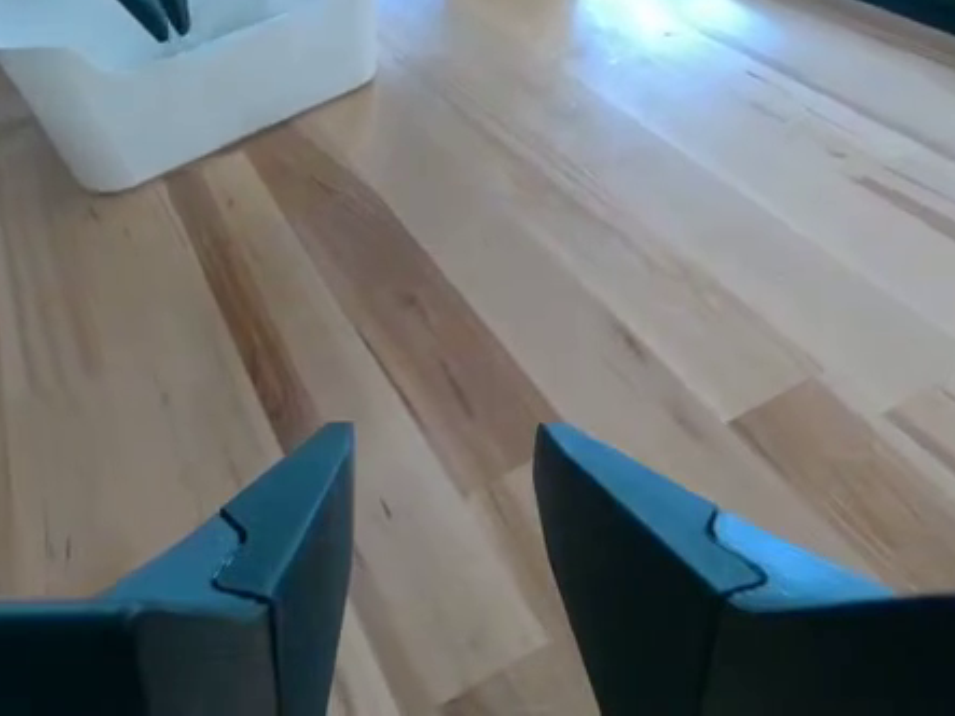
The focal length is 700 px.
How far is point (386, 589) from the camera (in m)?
0.202
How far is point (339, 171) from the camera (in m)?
0.344
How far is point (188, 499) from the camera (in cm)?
22.9
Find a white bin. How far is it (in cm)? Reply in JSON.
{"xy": [143, 102], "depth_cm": 34.3}
